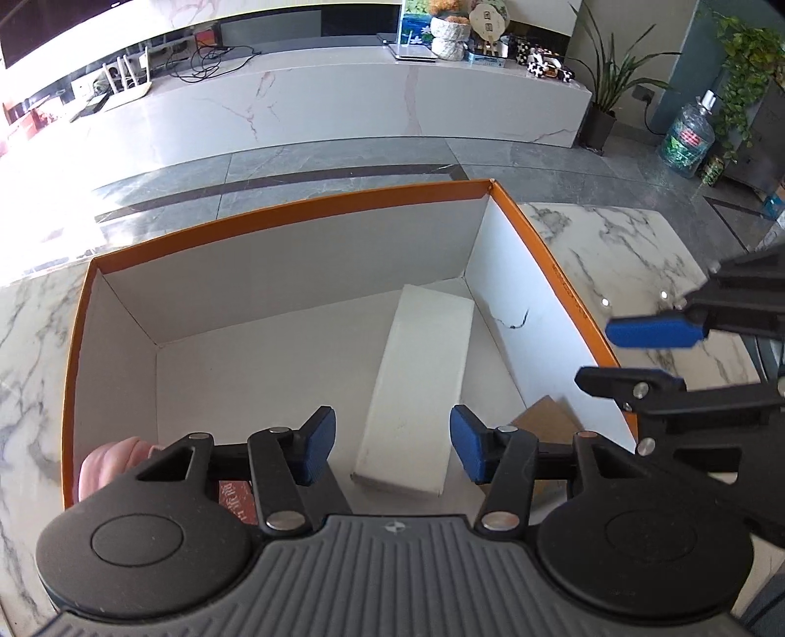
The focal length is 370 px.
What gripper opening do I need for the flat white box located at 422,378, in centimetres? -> approx. 5.9 centimeters
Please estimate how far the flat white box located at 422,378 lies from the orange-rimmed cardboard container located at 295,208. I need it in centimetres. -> approx. 14.1 centimeters
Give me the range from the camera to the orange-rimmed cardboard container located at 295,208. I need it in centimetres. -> approx. 21.2 centimeters
